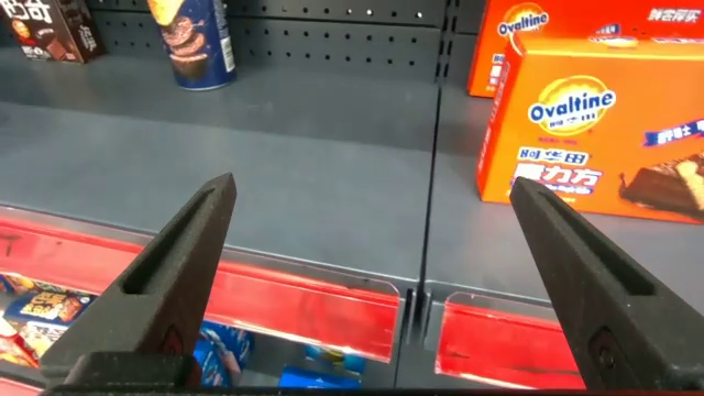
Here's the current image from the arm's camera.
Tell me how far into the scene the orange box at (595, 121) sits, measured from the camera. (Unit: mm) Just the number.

197

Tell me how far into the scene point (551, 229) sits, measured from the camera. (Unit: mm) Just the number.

98

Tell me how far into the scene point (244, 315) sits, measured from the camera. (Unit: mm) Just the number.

218

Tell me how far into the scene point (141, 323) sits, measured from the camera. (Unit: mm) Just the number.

68

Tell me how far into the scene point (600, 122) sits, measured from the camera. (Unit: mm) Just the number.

197

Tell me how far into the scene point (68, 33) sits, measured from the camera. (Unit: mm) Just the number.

435

